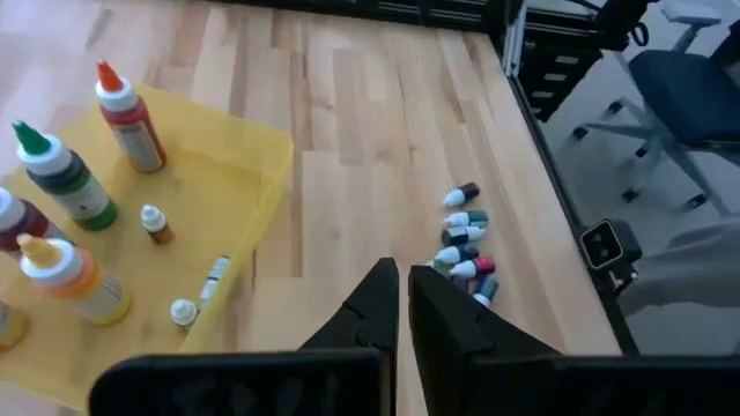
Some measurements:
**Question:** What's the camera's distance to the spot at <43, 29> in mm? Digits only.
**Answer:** 455

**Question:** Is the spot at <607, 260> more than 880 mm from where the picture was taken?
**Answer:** No.

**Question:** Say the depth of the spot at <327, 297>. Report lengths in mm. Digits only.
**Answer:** 351

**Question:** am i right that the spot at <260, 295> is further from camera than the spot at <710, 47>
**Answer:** No.

